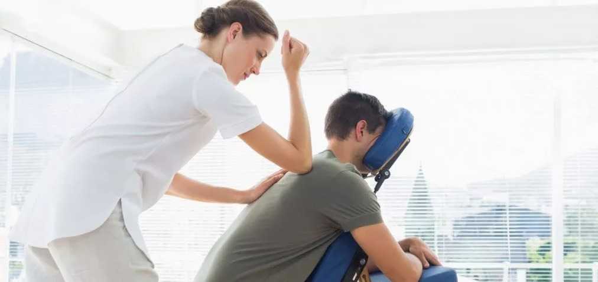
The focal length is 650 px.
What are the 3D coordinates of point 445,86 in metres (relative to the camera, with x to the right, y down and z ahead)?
(1.00, -0.37, 4.39)

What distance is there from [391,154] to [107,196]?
827mm

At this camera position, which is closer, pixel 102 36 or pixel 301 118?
pixel 301 118

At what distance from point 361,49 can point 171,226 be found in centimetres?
188

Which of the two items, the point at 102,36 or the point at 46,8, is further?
the point at 102,36

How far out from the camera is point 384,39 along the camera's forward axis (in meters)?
4.33

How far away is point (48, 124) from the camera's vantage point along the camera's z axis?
3.94 m

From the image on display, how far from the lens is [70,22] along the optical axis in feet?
12.4

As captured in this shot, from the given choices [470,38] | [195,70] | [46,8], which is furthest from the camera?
[470,38]

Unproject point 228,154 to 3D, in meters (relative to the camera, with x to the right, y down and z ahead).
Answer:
(-0.51, 0.10, 4.70)

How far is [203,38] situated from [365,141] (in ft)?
1.87

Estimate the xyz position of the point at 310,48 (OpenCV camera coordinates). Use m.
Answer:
(0.08, -0.63, 4.41)

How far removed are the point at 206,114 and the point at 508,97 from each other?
328 cm

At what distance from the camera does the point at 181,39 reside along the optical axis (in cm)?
456

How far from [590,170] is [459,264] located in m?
1.06

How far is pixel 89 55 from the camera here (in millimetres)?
4297

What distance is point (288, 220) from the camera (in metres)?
1.72

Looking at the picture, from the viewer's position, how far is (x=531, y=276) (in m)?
4.31

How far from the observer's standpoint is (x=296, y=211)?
1.72m

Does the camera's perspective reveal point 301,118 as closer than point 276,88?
Yes

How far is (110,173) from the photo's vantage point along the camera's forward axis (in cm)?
140

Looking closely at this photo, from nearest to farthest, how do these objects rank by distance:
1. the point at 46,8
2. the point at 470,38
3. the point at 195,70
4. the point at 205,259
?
the point at 195,70 → the point at 205,259 → the point at 46,8 → the point at 470,38

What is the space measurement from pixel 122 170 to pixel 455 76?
334 centimetres
